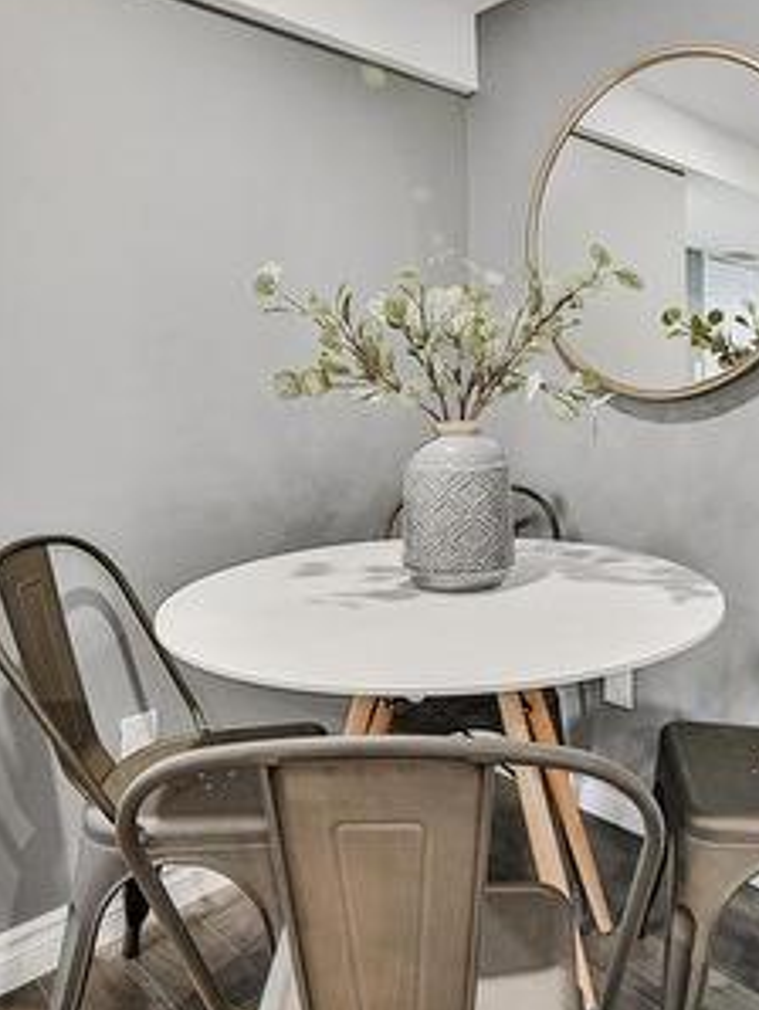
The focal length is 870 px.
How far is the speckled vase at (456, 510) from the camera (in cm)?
164.4
